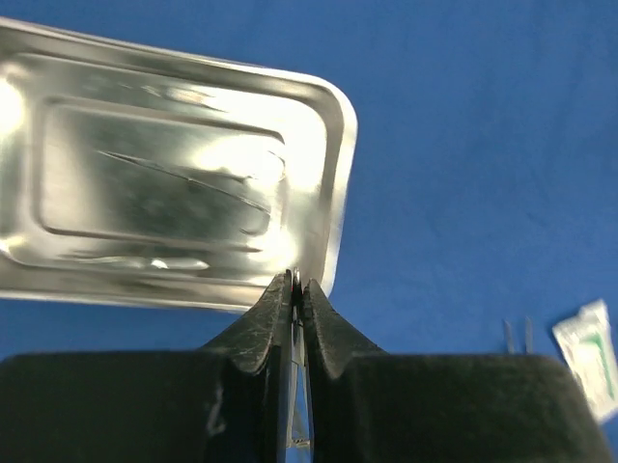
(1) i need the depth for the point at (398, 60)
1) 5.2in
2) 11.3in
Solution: 2)
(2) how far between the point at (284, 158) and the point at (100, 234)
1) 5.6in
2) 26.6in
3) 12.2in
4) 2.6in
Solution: 1)
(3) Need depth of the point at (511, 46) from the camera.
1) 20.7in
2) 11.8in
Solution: 2)
